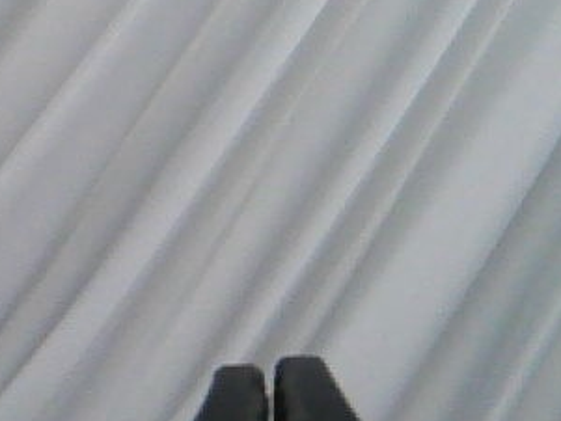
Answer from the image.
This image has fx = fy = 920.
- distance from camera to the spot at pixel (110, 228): 81.3 cm
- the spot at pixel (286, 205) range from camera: 85.2 cm
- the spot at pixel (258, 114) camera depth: 83.0 cm
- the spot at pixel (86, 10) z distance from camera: 79.3 cm
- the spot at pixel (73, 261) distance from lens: 80.9 cm
